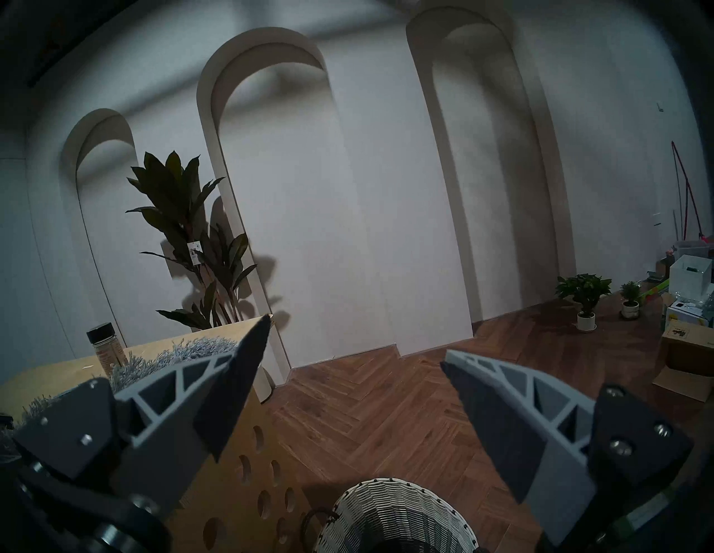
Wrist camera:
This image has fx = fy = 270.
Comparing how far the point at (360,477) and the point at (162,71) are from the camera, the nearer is the point at (360,477).
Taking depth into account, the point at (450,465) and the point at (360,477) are 13 in apart.
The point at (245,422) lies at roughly 21 in from the camera.
